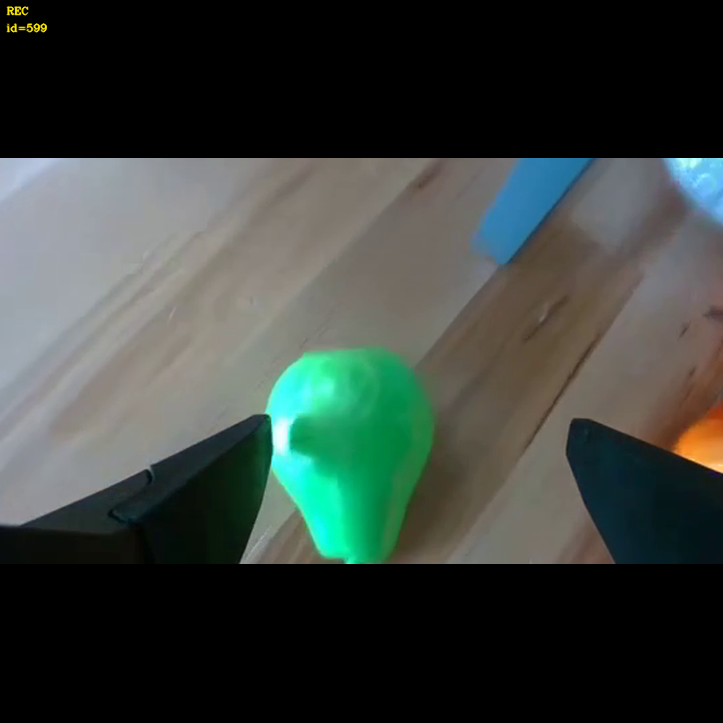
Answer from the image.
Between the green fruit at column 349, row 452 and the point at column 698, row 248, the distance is 6.1 in.
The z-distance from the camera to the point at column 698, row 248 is 6.2 in.
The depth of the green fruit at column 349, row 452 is 4.4 in.
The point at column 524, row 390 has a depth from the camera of 5.5 in.
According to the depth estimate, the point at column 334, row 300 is 5.6 in from the camera.
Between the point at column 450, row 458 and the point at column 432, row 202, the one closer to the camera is the point at column 450, row 458.
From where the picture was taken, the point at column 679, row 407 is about 5.6 in away.
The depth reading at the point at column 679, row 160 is 5.8 in.
